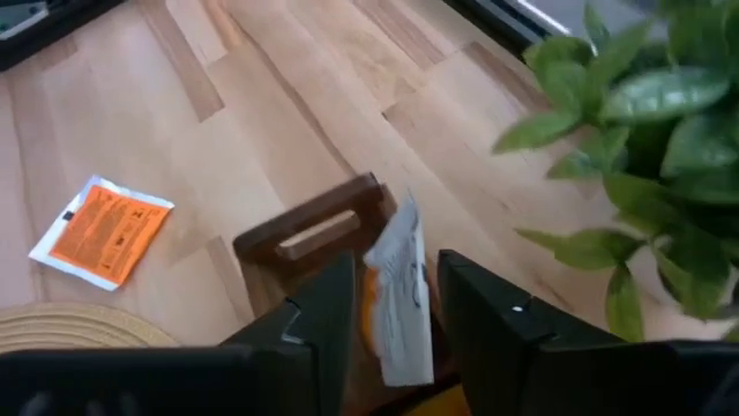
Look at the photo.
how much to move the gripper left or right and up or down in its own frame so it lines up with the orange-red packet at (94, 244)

left 196 mm; down 58 mm

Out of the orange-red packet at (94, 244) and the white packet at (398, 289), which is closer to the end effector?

white packet

